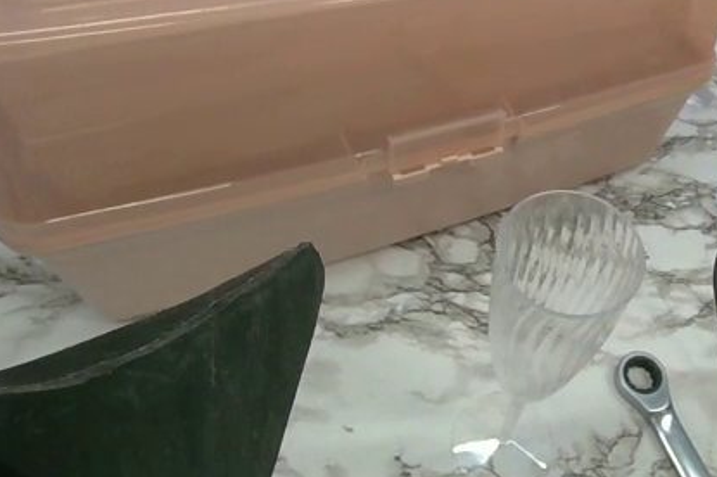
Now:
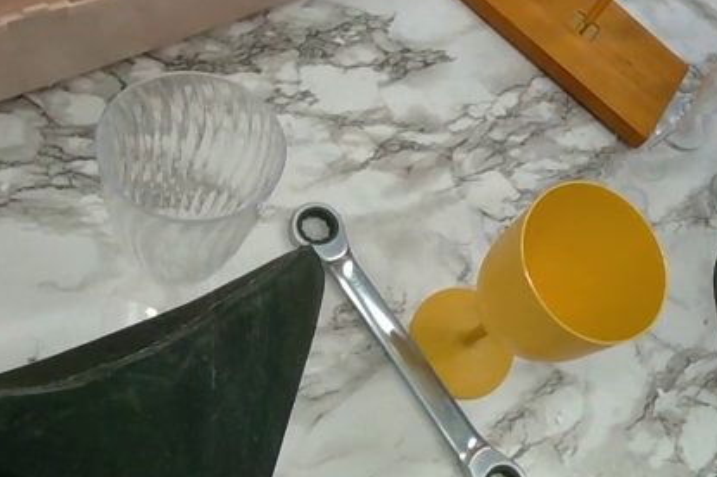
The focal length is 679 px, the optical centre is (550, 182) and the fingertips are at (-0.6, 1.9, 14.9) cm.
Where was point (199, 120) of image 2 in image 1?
[581, 225]
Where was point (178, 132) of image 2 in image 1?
[565, 233]
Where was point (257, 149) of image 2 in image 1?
[619, 261]
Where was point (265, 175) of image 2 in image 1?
[620, 288]
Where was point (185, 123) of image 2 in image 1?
[570, 226]
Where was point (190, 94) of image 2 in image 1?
[575, 206]
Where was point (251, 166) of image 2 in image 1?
[613, 276]
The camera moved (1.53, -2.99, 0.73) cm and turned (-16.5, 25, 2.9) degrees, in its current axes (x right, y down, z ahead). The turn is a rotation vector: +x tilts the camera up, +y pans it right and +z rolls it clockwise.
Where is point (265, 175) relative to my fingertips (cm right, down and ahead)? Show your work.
Match in image 1: (620, 288)
Lens distortion: small
Corrected for the turn = (620, 288) rotated by (16.5, -25, -2.9) degrees = (313, 92)
Shift in y = 92 - 175 = -83 px
Pixels from centre = 92 - 182 = -90 px
Depth = (focal length × move down - pixels from centre × move ahead) / shift = (679 × (-2.99) - (-90) × 0.73) / (-83) = (-2030.21 - (-65.7)) / (-83) = -1964.51 / (-83) = 23.7 cm
Right of the camera = (x - centre x) × depth / focal length = (265 - 550) × 23.7 / 679 = -9.9 cm
Down from the camera = (y - centre y) × depth / focal length = (175 - 182) × 23.7 / 679 = -0.2 cm
From the fingertips = (right, down, depth) - fingertips = (-9.9, -0.2, 23.7) - (-0.6, 1.9, 14.9) = (-9.3, -2.1, 8.8) cm
Between the fingers? no
